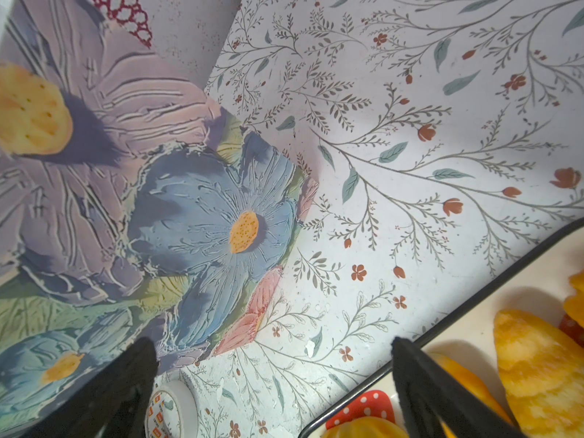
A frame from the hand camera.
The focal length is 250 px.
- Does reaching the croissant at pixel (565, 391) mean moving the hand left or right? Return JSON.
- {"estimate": "right"}
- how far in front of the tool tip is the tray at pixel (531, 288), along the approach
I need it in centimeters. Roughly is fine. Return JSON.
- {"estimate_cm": 8}
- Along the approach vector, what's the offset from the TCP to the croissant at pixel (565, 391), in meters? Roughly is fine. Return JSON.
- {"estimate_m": 0.03}
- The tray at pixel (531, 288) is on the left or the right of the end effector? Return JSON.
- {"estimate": "right"}
